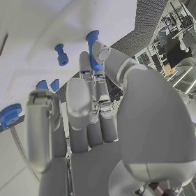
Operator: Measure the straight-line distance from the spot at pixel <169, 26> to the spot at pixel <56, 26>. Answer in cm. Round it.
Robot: 272 centimeters
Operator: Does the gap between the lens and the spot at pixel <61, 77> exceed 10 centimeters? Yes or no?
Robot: Yes
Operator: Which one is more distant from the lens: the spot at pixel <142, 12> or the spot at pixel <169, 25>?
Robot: The spot at pixel <169, 25>
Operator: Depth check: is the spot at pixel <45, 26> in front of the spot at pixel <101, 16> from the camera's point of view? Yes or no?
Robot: Yes
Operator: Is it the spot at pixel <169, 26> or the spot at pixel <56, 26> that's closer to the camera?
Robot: The spot at pixel <56, 26>
